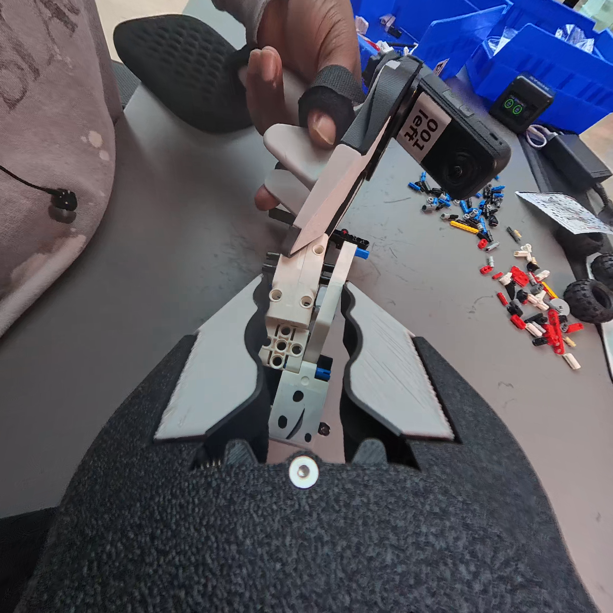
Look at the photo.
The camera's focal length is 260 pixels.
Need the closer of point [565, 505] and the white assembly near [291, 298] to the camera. The closer one is the white assembly near [291, 298].
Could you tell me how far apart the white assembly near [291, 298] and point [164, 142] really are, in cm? It's about 24.8 cm.
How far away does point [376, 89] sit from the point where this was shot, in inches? About 5.4 in.
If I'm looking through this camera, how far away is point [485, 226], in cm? Depth: 34.4 cm.
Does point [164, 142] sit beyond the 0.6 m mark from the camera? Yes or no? no
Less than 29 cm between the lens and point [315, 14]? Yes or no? yes
